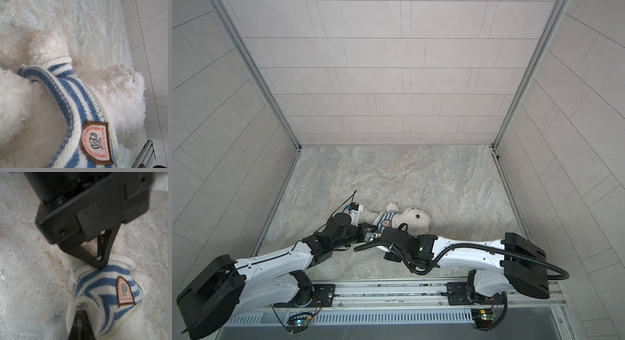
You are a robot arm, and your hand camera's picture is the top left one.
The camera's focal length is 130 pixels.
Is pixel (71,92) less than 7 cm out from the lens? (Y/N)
N.

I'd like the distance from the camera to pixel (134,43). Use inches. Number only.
28.9

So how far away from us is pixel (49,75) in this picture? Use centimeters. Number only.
11.8

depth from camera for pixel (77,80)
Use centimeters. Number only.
13.6

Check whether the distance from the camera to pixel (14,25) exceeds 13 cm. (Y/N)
Y.

